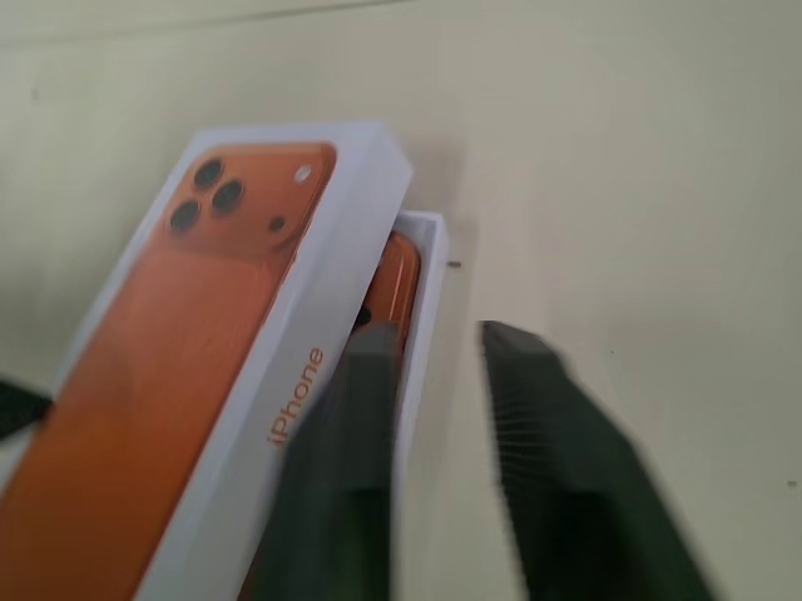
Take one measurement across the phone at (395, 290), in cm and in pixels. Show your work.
Real span ~ 1.3 cm
Opposite edges: (371, 283), (414, 297)
Apparent span = sqrt((414 - 371)**2 + (297 - 283)**2) = 45 px
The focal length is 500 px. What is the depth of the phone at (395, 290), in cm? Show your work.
Depth = focal length * real span / apparent span = 500 * 1.3 / 45 = 14.4 cm
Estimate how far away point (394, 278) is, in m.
0.146
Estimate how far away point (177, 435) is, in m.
0.118
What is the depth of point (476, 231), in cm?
16.0
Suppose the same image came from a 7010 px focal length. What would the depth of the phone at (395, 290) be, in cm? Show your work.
Depth = focal length * real span / apparent span = 7010 * 1.3 / 45 = 202.5 cm
